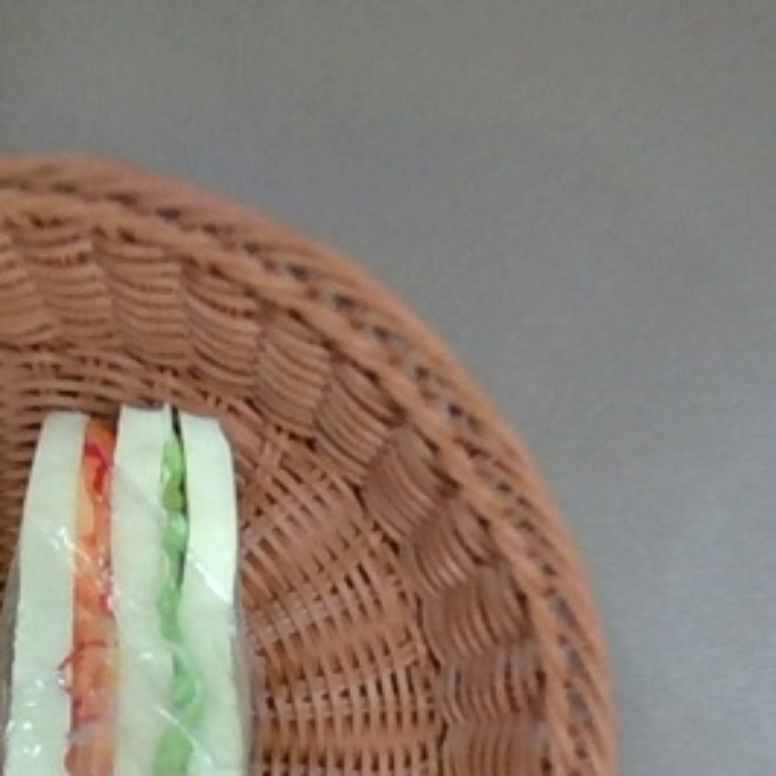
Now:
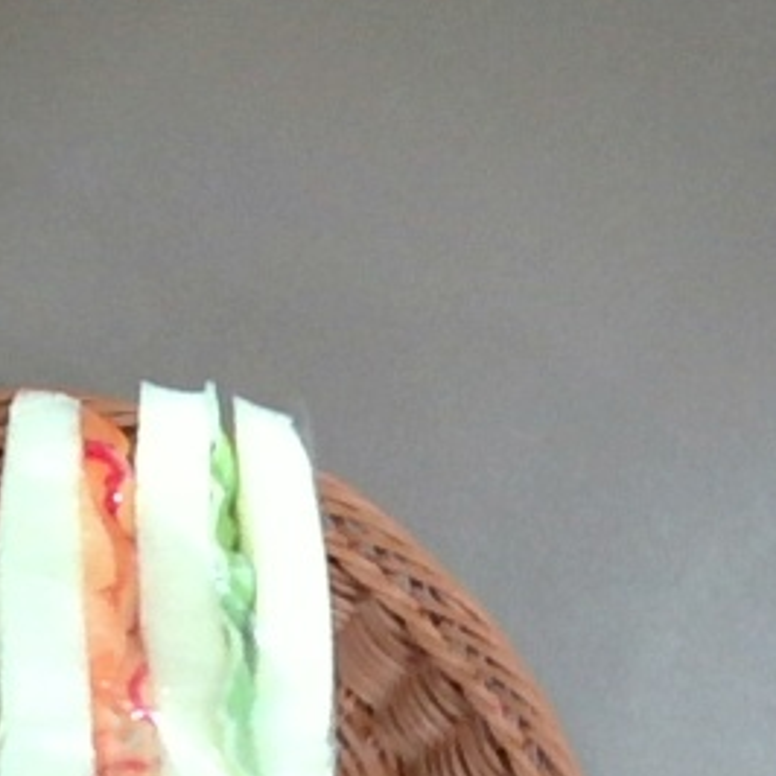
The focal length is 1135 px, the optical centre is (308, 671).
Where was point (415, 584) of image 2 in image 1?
[454, 411]
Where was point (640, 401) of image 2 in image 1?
[723, 254]
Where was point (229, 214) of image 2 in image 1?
[311, 2]
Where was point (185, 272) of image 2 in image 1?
[257, 62]
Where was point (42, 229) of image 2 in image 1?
out of view
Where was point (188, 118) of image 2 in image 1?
out of view
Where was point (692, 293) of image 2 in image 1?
out of view
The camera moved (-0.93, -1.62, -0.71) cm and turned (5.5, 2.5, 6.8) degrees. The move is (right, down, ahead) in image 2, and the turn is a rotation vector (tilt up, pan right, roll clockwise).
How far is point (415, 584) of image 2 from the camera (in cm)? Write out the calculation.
In image 1: (454, 411)
Lens distortion: small
Without the rotation = (454, 411) rotated by (-5.5, -2.5, -6.8) degrees = (377, 512)
Shift in y = 512 - 584 = -72 px
Pixels from centre = 512 - 671 = -159 px
Depth = (focal length * move down - pixels from centre * move ahead) / shift = (1135 * (-1.62) - (-159) * (-0.71)) / (-72) = (-1838.7 - 112.89) / (-72) = -1951.59 / (-72) = 27.1 cm
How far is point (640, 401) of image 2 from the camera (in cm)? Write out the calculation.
In image 1: (723, 254)
Lens distortion: small
Without the rotation = (723, 254) rotated by (-5.5, -2.5, -6.8) degrees = (612, 338)
Shift in y = 338 - 401 = -63 px
Pixels from centre = 338 - 671 = -333 px
Depth = (focal length * move down - pixels from centre * move ahead) / shift = (1135 * (-1.62) - (-333) * (-0.71)) / (-63) = (-1838.7 - 236.43) / (-63) = -2075.13 / (-63) = 32.9 cm
